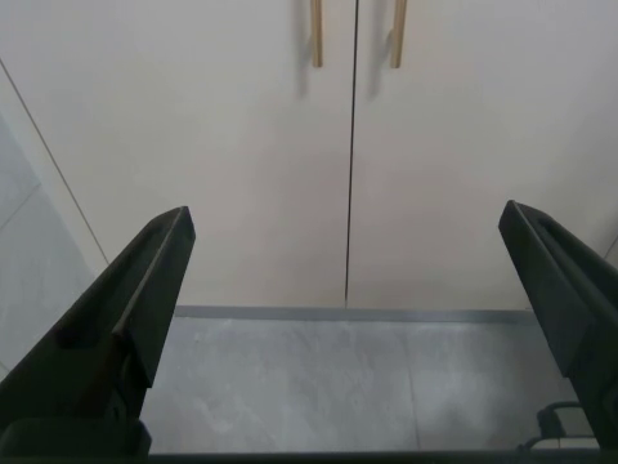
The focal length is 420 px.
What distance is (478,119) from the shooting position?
0.47 m

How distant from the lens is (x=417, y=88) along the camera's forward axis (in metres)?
0.45

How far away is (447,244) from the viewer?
24.16 inches

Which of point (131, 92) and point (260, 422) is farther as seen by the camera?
point (260, 422)

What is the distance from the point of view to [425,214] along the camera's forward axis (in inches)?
22.64

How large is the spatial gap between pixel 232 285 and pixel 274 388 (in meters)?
0.21

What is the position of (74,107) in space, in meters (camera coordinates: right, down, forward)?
(-0.272, -0.143, 0.489)

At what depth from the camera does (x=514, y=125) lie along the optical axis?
0.47m

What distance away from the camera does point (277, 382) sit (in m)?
0.77

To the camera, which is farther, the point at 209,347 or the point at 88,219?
the point at 209,347

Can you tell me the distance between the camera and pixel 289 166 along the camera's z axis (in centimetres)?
53.1

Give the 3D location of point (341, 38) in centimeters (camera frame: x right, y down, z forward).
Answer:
(3.2, -19.1, 41.7)

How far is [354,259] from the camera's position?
0.65 m

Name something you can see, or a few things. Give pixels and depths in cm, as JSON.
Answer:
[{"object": "cupboard doors", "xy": [229, 154], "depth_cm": 52.2}]

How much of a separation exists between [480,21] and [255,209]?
34.8 centimetres

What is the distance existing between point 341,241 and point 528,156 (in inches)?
10.59

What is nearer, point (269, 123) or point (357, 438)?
point (269, 123)

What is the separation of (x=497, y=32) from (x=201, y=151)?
349 mm
